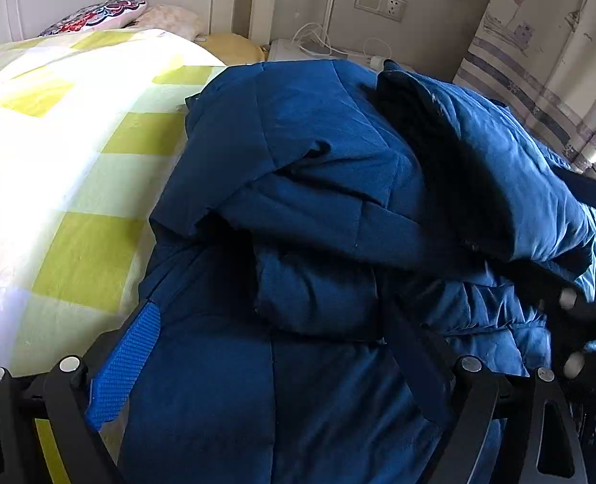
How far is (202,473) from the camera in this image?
0.074 meters

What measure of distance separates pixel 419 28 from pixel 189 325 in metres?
1.109

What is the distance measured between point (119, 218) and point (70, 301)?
0.057m

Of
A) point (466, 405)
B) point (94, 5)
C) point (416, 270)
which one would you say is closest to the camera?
point (466, 405)

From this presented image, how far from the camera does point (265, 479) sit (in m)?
0.078

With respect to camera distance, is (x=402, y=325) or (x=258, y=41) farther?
(x=258, y=41)

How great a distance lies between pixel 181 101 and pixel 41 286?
18.9 cm

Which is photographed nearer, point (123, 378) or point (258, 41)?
point (123, 378)

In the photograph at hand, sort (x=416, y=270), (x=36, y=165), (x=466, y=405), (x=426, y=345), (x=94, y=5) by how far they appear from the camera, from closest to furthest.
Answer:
(x=466, y=405) < (x=426, y=345) < (x=416, y=270) < (x=36, y=165) < (x=94, y=5)

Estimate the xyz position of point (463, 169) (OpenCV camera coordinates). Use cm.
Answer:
(6.7, -2.8, 10.3)

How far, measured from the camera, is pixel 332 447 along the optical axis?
0.088m

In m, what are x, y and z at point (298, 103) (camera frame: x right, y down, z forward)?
(0.001, -0.061, 0.120)

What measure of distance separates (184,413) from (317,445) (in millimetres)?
49

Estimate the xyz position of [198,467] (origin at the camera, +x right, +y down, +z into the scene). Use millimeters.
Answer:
(-32, 79, 75)

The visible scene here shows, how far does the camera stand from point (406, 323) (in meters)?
0.094

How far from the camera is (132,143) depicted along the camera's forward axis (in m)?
0.182

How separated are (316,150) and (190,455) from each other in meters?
0.117

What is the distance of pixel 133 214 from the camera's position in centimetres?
14.8

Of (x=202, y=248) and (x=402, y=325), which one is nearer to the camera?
(x=402, y=325)

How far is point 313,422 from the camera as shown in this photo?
0.093m

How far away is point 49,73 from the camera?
15.2 cm

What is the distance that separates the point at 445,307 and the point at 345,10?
989 millimetres

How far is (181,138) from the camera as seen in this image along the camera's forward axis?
19.0 centimetres
